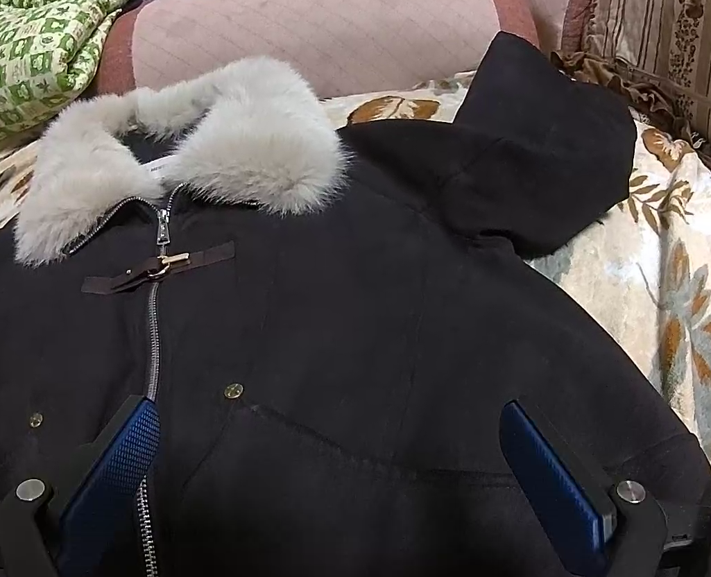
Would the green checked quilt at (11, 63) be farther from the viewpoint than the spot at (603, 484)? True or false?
True
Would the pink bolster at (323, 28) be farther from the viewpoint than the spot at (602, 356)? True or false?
True
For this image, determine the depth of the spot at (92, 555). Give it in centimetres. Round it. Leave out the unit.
6
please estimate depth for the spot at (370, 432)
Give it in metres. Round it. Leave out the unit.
0.17
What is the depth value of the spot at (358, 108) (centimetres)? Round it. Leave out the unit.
55
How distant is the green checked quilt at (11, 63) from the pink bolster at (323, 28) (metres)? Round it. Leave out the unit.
0.51
